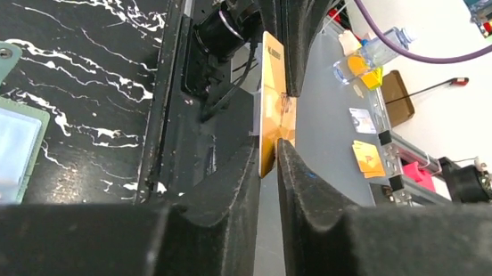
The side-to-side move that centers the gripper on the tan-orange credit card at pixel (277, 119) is 0.4 cm to the right.
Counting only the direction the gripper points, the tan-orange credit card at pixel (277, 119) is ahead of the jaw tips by 0.9 cm.
